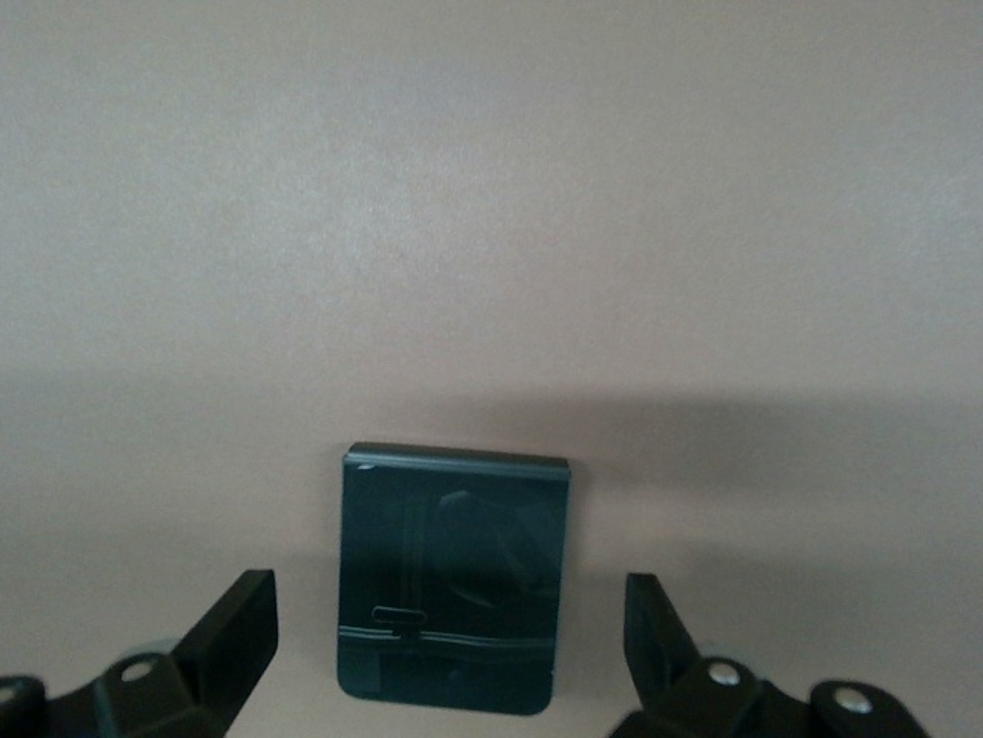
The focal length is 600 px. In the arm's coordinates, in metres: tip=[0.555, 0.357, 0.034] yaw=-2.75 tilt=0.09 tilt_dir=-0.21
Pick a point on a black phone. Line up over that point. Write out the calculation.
Black phone: at (453, 538)
Spot straight below the gripper: (466, 553)
Offset right in the image ≈ -0.003 m
Offset up in the image ≈ 0.005 m
Image right, in the arm's axes = (cos(yaw), sin(yaw)) = (cos(-2.75), sin(-2.75)) = (-0.924, -0.382)
Image up, in the arm's axes = (-sin(yaw), cos(yaw)) = (0.382, -0.924)
Move = offset right · image right + offset up · image up = -0.003 · (-0.924, -0.382) + 0.005 · (0.382, -0.924) = (0.005, -0.003) m
New position = tip + move = (0.555, 0.357) + (0.005, -0.003) = (0.560, 0.354) m
Distance to move = √(0.005² + (-0.003)²) = 0.006 m
Already lined up (within 0.02 m)? 0.006 < 0.02, so yes
